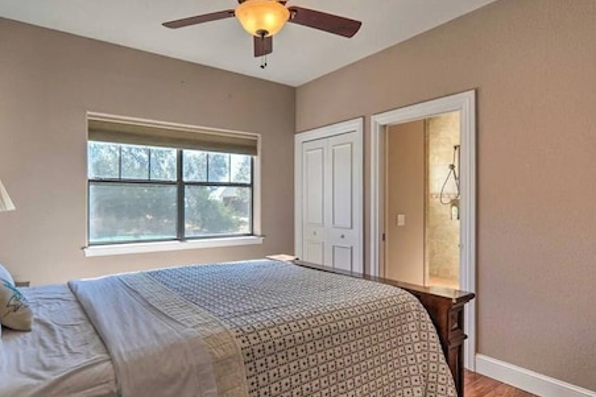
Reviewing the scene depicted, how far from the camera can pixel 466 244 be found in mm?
3013

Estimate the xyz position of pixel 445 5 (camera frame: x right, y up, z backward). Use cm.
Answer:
(106, 140, -290)

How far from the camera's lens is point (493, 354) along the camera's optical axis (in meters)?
2.86

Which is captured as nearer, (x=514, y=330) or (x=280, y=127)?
(x=514, y=330)

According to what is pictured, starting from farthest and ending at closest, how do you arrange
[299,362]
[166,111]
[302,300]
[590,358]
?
1. [166,111]
2. [590,358]
3. [302,300]
4. [299,362]

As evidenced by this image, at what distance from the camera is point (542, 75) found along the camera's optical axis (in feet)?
8.61

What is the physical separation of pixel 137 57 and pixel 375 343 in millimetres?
3305

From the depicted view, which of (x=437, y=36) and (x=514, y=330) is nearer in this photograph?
(x=514, y=330)

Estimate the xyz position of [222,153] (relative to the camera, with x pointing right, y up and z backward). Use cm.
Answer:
(-86, 50, -428)

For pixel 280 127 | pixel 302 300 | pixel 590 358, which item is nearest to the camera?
pixel 302 300

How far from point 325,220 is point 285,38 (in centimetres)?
198

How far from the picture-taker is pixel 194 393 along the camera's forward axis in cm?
122

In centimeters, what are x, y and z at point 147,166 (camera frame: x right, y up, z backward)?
(-154, 32, -380)

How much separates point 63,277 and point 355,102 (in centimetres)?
322

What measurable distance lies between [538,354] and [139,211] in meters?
3.48

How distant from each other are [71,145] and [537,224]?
3668mm

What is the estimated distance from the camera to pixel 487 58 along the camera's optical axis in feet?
9.56

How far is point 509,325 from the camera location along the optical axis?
2.77 meters

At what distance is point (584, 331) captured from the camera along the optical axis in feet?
7.96

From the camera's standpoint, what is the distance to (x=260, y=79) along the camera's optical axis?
4.50m

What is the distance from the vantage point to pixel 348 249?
412 centimetres

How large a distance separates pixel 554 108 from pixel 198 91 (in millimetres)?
3086

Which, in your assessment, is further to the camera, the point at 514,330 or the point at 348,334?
the point at 514,330
